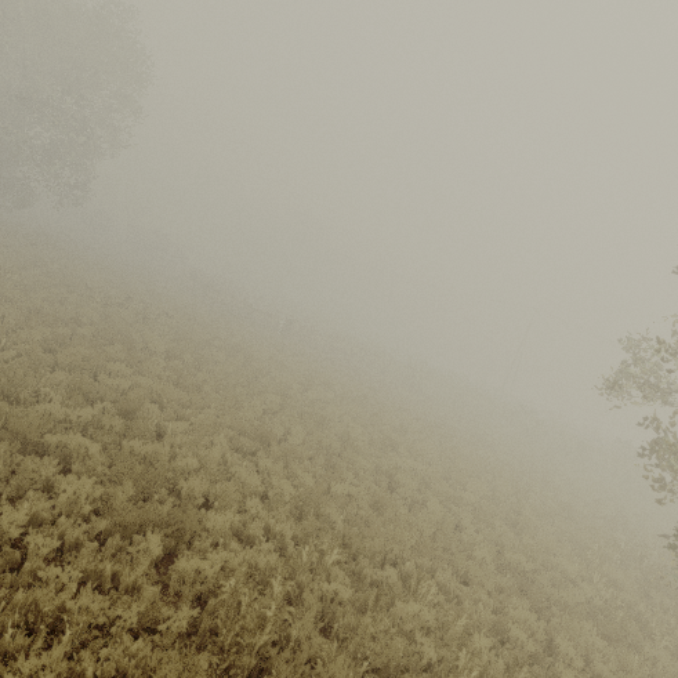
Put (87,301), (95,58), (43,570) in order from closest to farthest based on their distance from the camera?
1. (43,570)
2. (87,301)
3. (95,58)

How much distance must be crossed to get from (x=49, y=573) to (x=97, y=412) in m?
4.88

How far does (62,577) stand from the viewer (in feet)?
17.9

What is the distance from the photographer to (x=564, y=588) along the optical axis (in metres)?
10.8

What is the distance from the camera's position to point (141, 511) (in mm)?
6844

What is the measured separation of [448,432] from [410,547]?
1314 centimetres

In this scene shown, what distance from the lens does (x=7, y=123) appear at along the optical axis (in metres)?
25.9

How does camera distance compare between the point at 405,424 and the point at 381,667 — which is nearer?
the point at 381,667

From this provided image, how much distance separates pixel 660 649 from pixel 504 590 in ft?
9.77

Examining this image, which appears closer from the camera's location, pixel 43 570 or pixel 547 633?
pixel 43 570

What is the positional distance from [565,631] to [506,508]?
6228 millimetres

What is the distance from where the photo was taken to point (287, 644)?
6.22 meters

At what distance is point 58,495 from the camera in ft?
23.2

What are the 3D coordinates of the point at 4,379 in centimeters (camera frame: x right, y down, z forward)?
(-700, 83, 933)

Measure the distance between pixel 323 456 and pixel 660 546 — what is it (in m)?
13.5

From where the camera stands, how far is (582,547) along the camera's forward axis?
14.5 meters

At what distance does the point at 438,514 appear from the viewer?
11.5 meters

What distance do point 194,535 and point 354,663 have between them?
292cm

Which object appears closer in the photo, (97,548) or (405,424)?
(97,548)

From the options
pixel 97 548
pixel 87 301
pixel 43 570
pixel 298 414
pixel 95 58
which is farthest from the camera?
pixel 95 58

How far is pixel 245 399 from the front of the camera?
585 inches
